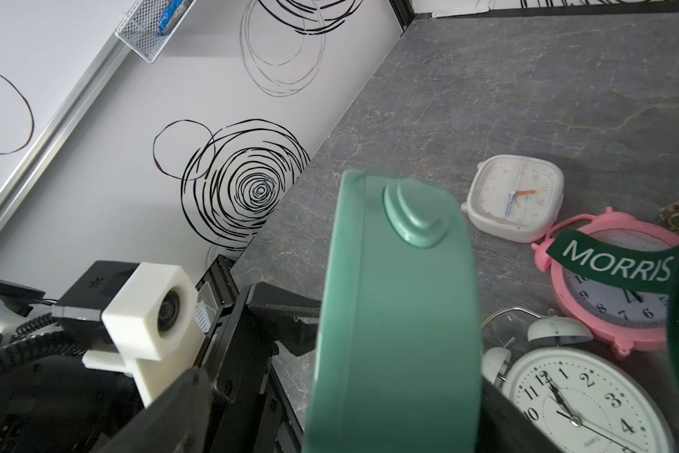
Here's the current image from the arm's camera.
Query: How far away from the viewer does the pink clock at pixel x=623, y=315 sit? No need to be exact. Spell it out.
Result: twenty-six centimetres
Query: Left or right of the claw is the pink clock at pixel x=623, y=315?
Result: right
